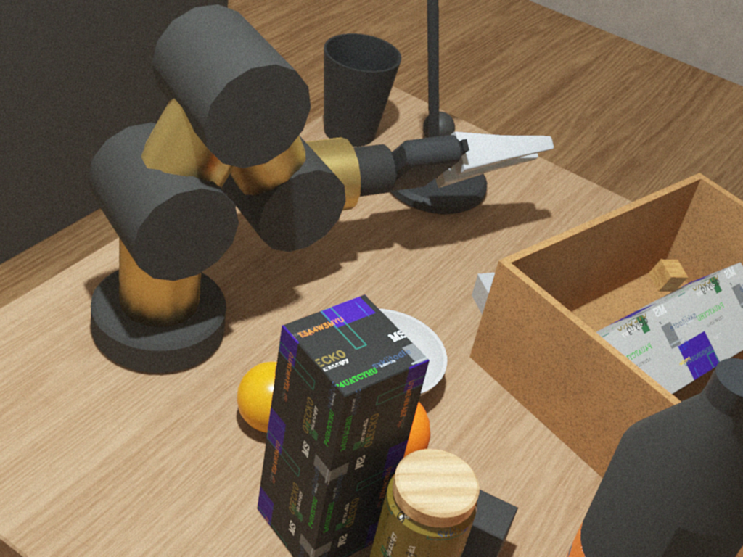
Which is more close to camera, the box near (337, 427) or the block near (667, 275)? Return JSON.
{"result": "box"}
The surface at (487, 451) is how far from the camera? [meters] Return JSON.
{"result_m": 0.903}
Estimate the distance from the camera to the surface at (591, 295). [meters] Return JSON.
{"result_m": 1.071}
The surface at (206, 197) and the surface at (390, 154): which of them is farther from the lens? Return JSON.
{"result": "surface at (390, 154)"}
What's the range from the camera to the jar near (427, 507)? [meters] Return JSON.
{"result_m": 0.691}
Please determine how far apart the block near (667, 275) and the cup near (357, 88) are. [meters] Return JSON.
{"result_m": 0.408}
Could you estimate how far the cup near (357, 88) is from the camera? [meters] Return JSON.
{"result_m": 1.177}
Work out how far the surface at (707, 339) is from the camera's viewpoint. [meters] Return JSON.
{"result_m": 0.952}
